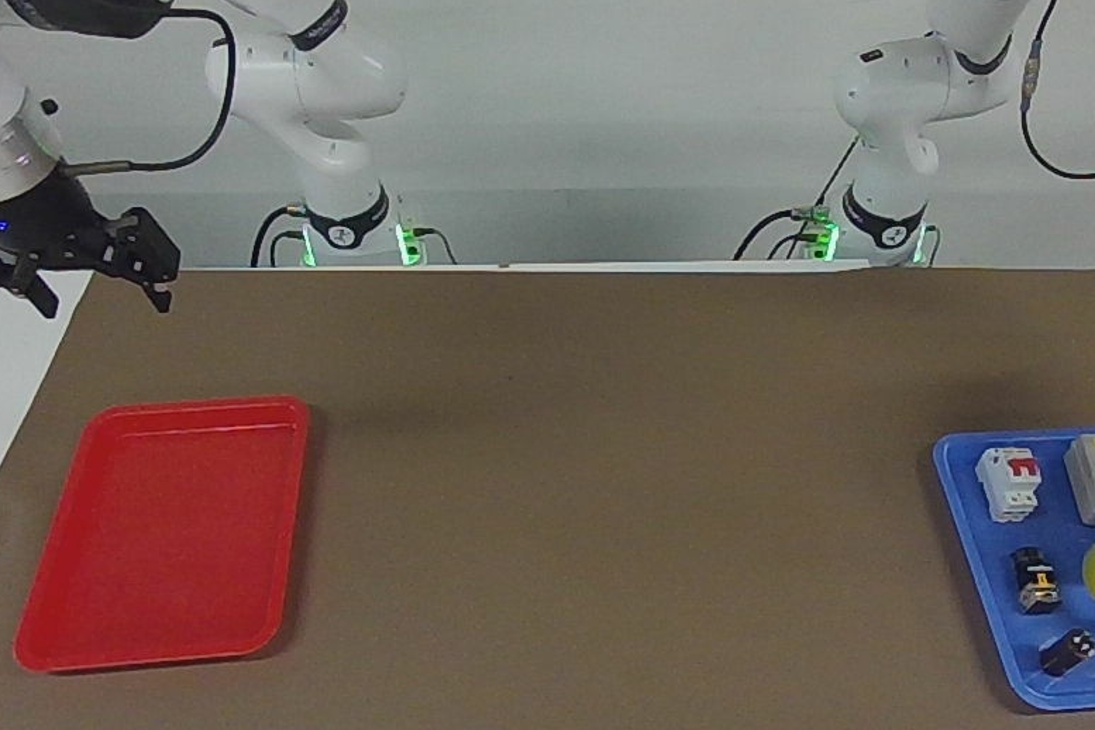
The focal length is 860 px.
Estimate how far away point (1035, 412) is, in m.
1.102
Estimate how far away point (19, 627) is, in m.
0.889
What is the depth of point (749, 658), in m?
0.910
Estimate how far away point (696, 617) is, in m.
0.937
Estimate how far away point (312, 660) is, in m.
0.899
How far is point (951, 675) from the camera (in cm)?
90.2
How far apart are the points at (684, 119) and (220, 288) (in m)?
0.991
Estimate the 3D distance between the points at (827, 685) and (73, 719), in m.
0.758
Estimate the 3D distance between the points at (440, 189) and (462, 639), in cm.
125.6
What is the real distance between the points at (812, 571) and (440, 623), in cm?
41.3
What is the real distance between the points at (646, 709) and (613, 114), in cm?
128.3
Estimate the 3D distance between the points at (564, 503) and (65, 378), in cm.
67.0
